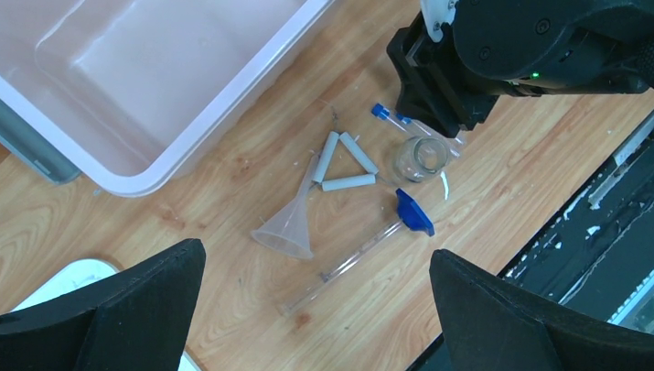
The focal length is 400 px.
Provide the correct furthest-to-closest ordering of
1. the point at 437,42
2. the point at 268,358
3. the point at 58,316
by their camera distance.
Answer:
the point at 268,358, the point at 437,42, the point at 58,316

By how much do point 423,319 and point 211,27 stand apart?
0.379 meters

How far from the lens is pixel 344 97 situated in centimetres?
42.6

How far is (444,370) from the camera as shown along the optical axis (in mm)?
413

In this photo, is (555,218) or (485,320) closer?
(485,320)

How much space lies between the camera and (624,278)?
43.7 cm

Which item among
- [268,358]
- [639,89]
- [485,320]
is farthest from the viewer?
[268,358]

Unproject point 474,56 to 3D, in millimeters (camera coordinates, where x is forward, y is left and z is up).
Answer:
(190, -69, 61)

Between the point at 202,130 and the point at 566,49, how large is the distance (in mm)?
208

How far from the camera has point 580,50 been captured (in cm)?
17.3

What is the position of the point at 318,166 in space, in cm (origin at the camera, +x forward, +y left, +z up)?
(40.9, 0.9, 1.9)

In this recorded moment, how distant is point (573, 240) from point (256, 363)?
0.369m

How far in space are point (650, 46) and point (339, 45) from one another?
0.298 m

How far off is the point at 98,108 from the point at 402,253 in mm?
341

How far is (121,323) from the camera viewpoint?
0.281ft

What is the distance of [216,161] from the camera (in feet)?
1.337

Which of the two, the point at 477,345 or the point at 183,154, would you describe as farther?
the point at 183,154

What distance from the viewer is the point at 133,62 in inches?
15.90

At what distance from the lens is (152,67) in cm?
40.5

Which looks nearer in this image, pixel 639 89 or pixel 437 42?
pixel 639 89

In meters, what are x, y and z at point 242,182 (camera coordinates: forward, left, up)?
(0.408, 0.087, 0.003)

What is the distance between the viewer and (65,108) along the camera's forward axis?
1.006ft

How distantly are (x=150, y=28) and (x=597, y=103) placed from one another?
0.496 metres
